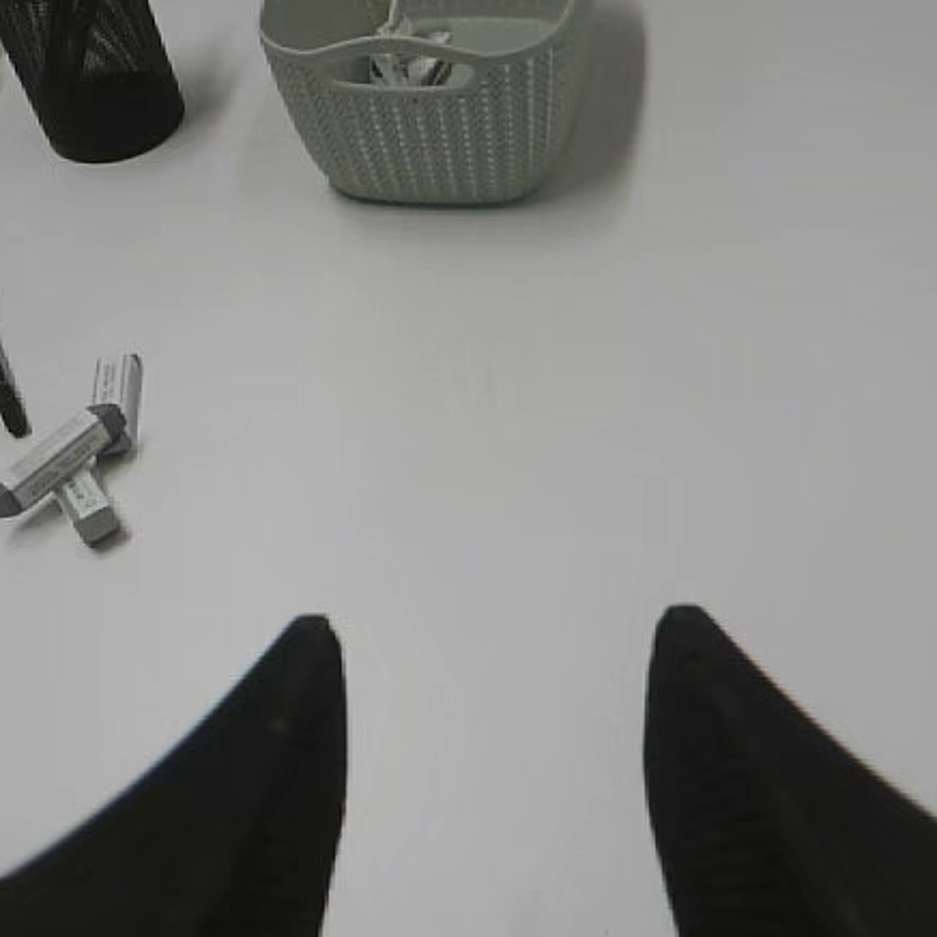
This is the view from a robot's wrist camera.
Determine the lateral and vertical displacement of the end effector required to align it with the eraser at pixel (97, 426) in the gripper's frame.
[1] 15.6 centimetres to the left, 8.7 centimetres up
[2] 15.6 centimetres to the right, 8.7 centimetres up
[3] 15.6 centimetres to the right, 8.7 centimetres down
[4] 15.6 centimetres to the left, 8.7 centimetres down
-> 4
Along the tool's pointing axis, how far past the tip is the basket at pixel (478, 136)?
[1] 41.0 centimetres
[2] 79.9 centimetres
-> 1
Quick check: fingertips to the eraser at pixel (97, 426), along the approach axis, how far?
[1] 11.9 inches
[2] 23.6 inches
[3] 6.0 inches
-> 1
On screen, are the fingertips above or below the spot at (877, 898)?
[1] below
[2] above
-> 2
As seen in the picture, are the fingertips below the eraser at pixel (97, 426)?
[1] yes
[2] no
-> 1
